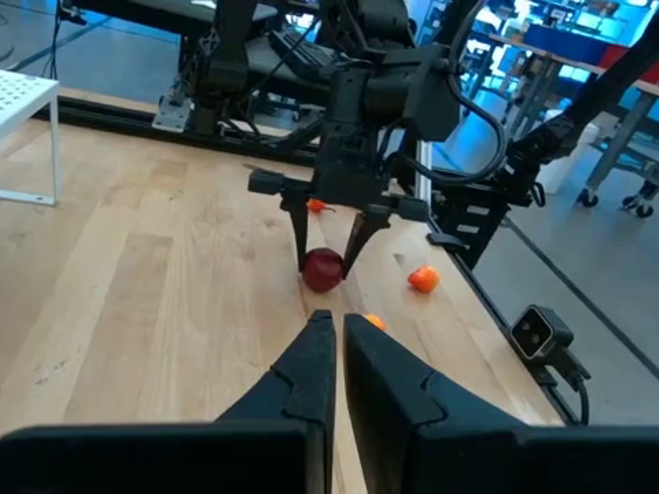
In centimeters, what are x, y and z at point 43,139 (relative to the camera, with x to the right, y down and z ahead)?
(-40.4, -15.2, 59.4)

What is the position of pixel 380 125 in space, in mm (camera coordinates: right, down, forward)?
(45, -110, 407)

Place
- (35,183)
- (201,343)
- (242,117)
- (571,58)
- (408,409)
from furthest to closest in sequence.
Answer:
(571,58)
(242,117)
(35,183)
(201,343)
(408,409)

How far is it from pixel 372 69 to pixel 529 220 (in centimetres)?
309.9

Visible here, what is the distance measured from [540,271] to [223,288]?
250.6cm

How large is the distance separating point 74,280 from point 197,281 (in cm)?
11.1

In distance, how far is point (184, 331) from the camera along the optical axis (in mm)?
377

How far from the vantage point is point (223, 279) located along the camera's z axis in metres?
0.453

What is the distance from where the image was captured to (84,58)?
3.601 m

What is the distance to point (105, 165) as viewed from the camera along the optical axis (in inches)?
22.97

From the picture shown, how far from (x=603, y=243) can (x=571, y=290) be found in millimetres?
922

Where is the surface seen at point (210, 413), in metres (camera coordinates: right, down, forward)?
(-0.087, 0.121, 0.316)

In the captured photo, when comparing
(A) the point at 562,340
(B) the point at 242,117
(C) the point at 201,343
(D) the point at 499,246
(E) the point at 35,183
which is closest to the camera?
(C) the point at 201,343

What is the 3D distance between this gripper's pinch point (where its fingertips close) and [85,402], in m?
0.266

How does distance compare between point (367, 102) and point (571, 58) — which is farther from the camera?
point (571, 58)

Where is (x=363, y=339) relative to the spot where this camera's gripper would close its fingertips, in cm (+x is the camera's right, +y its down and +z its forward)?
(0.5, -0.2, -2.0)

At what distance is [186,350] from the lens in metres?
0.359

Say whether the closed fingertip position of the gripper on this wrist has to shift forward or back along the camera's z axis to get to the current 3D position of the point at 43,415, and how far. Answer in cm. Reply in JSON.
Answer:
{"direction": "forward", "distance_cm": 16.7}

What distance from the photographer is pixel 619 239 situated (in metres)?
3.337

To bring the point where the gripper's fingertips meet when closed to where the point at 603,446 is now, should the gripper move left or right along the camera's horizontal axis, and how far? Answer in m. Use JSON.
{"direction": "right", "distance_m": 0.021}

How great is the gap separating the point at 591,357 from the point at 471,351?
186.3cm

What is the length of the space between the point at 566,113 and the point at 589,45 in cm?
360.3

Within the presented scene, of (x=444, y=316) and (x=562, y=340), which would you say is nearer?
(x=562, y=340)

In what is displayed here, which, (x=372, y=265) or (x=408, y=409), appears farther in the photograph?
(x=372, y=265)

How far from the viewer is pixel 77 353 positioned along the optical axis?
325 millimetres

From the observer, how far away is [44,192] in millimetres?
489

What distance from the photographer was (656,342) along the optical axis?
88.98 inches
